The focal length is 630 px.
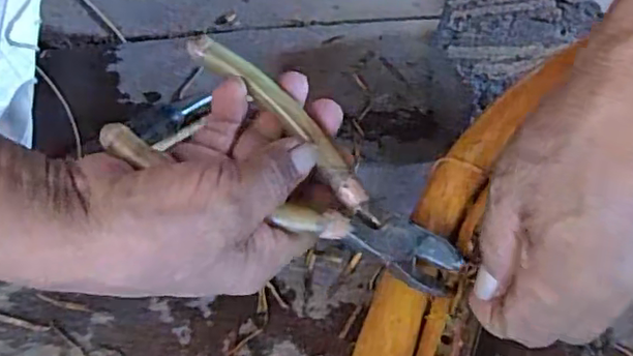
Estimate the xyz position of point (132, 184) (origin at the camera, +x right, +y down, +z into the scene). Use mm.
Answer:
(-69, 3, 234)

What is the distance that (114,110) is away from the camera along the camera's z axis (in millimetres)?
366

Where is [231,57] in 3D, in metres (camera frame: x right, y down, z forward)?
(-0.042, -0.059, 0.304)

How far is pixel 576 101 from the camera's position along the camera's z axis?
201 millimetres

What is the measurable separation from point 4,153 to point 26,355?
110mm

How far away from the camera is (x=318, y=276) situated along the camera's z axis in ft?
1.063

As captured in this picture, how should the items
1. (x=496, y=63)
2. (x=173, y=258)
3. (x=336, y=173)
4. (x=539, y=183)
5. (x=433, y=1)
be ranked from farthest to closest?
(x=433, y=1) → (x=496, y=63) → (x=336, y=173) → (x=173, y=258) → (x=539, y=183)

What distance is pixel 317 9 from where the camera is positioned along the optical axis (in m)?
0.435

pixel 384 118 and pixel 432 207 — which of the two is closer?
pixel 432 207

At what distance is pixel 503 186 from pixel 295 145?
0.301ft

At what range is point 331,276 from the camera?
325 millimetres

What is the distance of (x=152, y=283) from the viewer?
23.7cm

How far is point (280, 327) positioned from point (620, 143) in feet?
0.595

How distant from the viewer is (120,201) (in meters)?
0.231

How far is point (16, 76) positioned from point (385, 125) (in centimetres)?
20.8

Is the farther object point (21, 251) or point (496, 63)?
point (496, 63)

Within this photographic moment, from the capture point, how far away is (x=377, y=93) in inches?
15.40

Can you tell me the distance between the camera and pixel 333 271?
326 mm

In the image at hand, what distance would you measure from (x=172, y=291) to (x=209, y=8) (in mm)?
244

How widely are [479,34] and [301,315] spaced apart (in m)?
0.188

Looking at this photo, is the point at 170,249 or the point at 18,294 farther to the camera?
the point at 18,294

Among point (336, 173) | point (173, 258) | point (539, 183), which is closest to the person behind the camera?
point (539, 183)

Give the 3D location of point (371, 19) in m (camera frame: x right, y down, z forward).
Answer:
(0.038, -0.109, 0.429)
